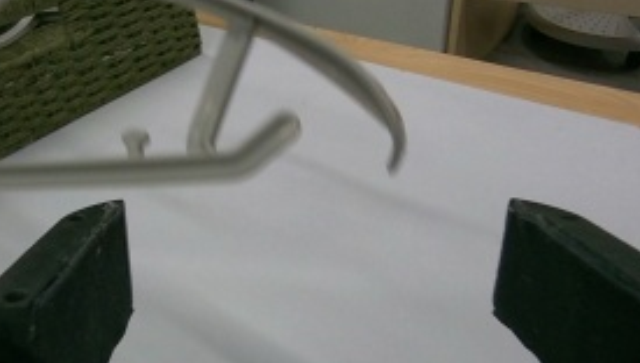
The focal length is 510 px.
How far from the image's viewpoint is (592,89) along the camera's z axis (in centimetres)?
48.7

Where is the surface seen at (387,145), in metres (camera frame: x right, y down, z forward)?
(0.051, -0.028, 0.404)

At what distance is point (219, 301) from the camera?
0.287 meters

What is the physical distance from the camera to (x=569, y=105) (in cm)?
46.5

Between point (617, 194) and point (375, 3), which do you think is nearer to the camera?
point (617, 194)

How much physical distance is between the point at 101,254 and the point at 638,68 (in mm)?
2001

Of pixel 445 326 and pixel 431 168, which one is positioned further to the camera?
pixel 431 168

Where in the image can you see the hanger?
[126, 168]

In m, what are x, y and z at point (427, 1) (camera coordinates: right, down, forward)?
(0.308, -0.528, 1.536)

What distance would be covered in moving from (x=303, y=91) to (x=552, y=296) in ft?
1.349

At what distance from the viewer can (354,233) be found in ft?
1.074

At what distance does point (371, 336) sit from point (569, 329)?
0.193 m

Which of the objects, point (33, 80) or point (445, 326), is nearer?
point (445, 326)

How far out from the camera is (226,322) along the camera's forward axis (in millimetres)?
275

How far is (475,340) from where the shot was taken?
0.262 metres

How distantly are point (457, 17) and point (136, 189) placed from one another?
4.467 feet

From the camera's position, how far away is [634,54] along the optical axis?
1747 mm

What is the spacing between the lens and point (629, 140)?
0.392 meters
